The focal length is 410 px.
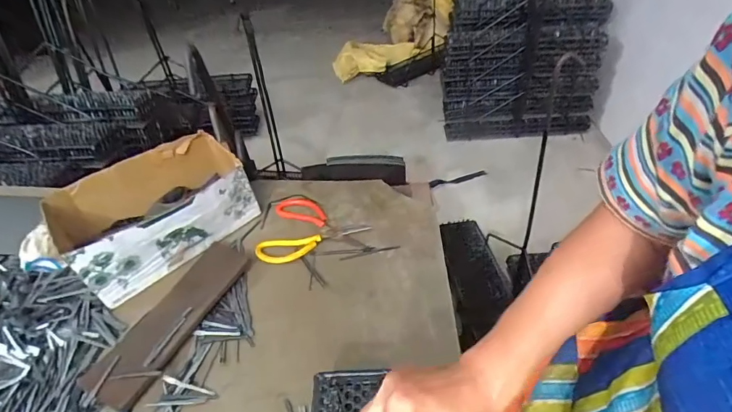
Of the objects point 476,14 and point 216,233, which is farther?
point 476,14

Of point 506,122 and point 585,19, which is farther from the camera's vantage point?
point 506,122

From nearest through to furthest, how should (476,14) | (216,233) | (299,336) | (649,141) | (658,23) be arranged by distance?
(649,141) < (299,336) < (216,233) < (658,23) < (476,14)

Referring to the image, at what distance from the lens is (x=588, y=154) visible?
1545 millimetres

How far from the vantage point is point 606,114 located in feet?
4.823

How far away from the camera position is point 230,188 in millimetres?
673

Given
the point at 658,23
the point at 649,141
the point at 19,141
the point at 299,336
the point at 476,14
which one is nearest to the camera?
the point at 649,141

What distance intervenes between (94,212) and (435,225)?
59.8 cm

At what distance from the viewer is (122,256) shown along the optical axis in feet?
1.961

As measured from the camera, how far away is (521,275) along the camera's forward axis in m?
1.151

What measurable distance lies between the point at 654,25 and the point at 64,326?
5.626 ft

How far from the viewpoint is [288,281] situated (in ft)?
2.034

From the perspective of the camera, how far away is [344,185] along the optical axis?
803 millimetres

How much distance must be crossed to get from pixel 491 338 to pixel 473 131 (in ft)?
4.808

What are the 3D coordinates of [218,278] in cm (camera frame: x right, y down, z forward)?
(-23.0, 11.3, 64.3)

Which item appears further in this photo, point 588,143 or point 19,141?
point 588,143

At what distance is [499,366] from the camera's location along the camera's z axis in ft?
1.098

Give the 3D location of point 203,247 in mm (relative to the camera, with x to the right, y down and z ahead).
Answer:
(-270, 69, 684)

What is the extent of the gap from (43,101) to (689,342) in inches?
63.05

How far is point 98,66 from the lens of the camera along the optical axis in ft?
5.242

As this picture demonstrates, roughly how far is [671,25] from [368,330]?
1405 mm

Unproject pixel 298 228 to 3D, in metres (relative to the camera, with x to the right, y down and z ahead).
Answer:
(-0.115, 0.039, 0.700)

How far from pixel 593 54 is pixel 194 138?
138.3cm
